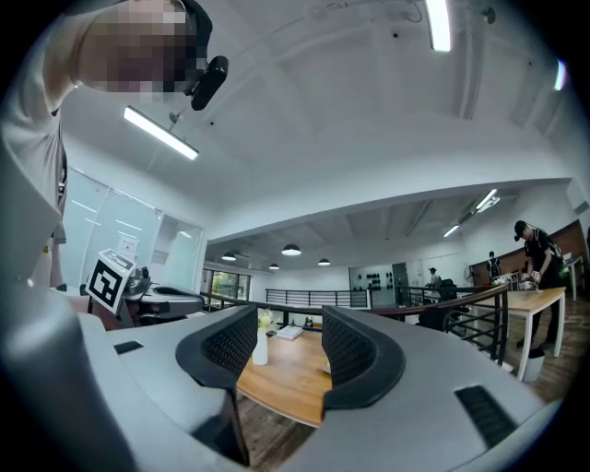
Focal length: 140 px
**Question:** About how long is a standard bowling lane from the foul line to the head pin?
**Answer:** About 60 feet (18 meters)

**Question:** Where along the depth axis is the spot at pixel (333, 237), counting from the camera? Answer in centimeters. Digits only.
**Answer:** 643

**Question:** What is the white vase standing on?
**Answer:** A table

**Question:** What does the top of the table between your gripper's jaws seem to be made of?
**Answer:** Wood

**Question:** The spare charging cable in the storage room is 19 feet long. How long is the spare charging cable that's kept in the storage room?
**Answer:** The spare charging cable is 19 feet long.

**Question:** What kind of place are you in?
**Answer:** I'm in a large indoor workspace with white walls, tables and ceiling lights.

